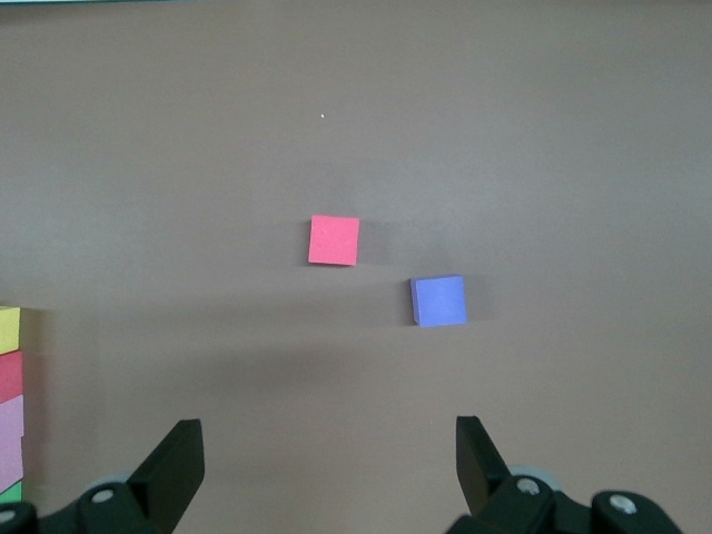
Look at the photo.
Gripper pointing at the pink block at (335, 234) with under 0.04 metres of offset from its axis?
No
Tell me how far into the scene the pink block at (335, 234) sits, measured from the camera. Roughly is fine. Use a full sentence.
The pink block at (335, 234) has a depth from the camera of 0.54 metres.
